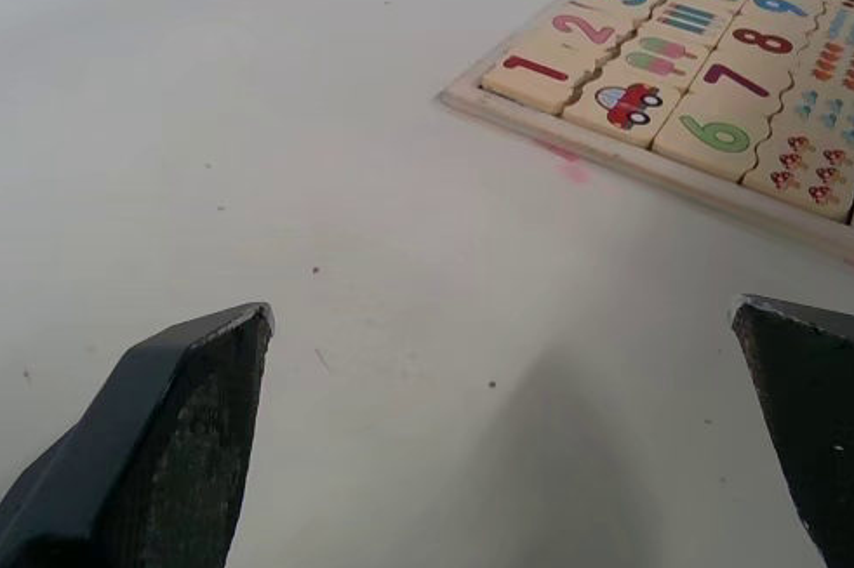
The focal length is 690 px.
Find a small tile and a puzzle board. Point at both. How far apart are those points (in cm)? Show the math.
Small tile: pixel (705, 138), depth: about 20.4 cm
Puzzle board: pixel (736, 77), depth: about 23.3 cm
Gap across the image: about 3.4 cm
Depth gap = 23.3 - 20.4 = 2.9 cm
Distance = sqrt(gap across the image^2 + depth gap^2) = sqrt(3.4^2 + 2.9^2) = 4.5 cm
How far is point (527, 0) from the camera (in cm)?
27.1
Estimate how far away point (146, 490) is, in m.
0.061
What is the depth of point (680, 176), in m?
0.194
